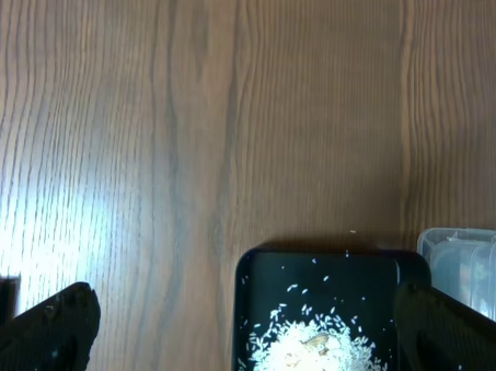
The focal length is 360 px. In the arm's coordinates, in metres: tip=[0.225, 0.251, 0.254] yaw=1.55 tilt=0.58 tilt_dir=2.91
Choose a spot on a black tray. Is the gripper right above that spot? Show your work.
Black tray: at (366, 276)
Where the gripper would land: (204, 237)
Gap right in the image ≈ 0.169 m
Gap up in the image ≈ -0.039 m
Image right, in the arm's axes = (cos(yaw), sin(yaw)) = (cos(1.55), sin(1.55)) = (0.021, 1.000)
Image up, in the arm's axes = (-sin(yaw), cos(yaw)) = (-1.000, 0.021)
Move = gap right · image right + gap up · image up = 0.169 · (0.021, 1.000) + (-0.039) · (-1.000, 0.021) = (0.043, 0.168) m
Target = tip + move = (0.225, 0.251) + (0.043, 0.168) = (0.268, 0.419) m
Distance to move = √(0.043² + 0.168²) = 0.173 m
Lined up (within 0.02 m)? 0.173 ≥ 0.02, so no
